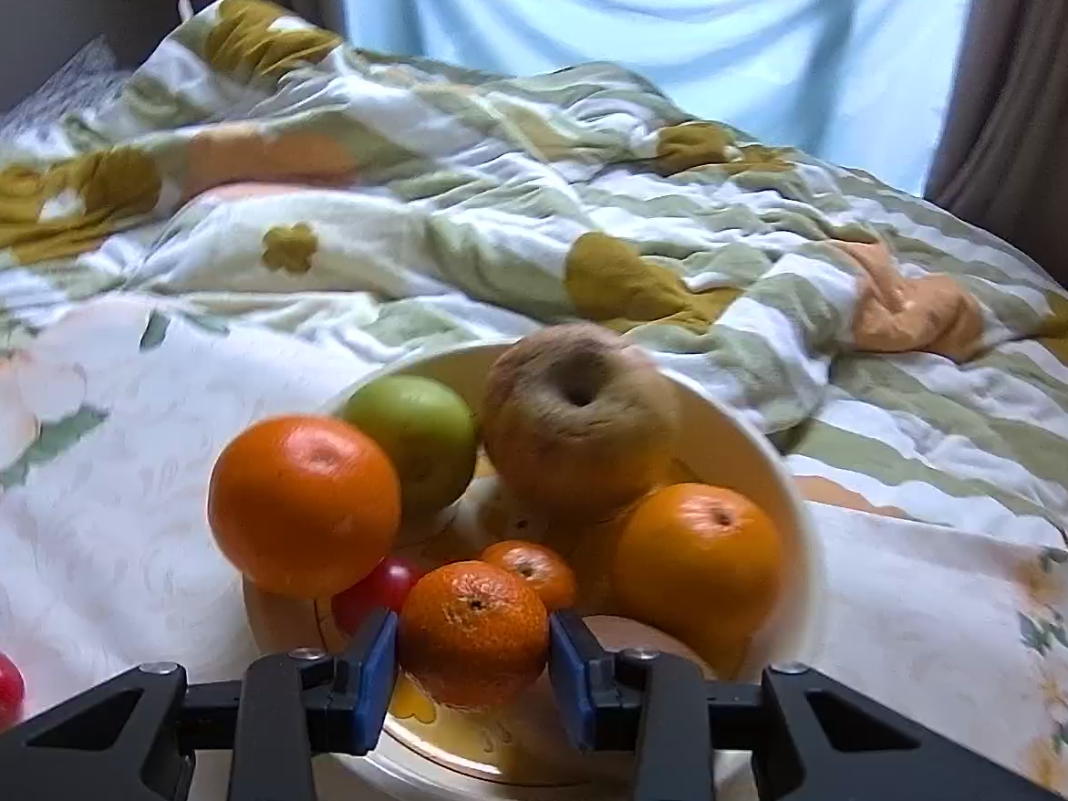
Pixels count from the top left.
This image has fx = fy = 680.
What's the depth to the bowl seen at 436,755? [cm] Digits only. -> 19.1
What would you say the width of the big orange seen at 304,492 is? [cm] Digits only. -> 5.8
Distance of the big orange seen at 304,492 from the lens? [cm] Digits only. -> 18.4
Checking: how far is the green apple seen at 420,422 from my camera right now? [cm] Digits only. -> 23.2
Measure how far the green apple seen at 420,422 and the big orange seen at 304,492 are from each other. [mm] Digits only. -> 60
